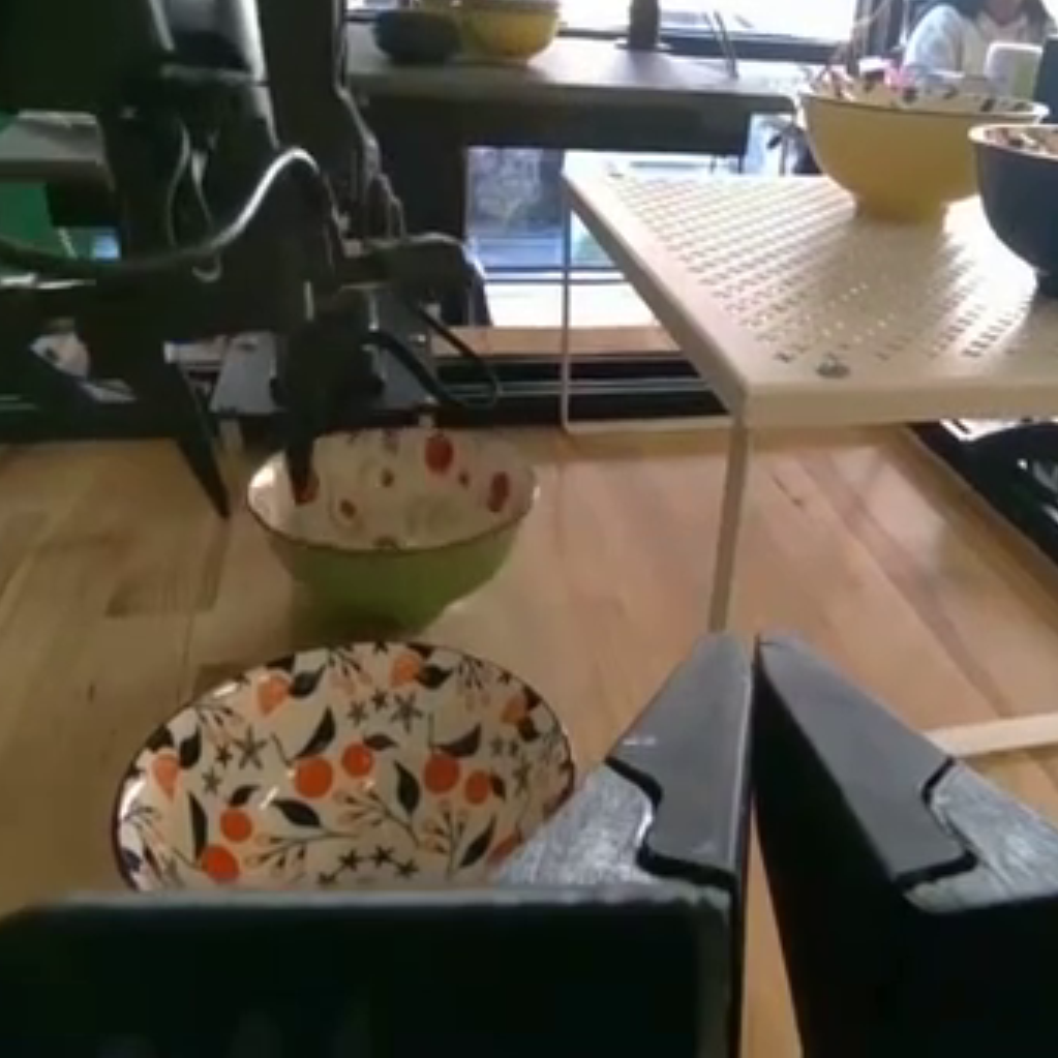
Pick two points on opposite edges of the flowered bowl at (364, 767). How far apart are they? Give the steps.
Actual span: about 12.0 cm
Edge pixels: (130, 768), (571, 762)
Span in pixels = sqrt((571 - 130)^2 + (768 - 762)^2) = 441 px
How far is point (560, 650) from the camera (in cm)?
42.5
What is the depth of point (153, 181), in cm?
31.4
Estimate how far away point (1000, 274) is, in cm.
41.6
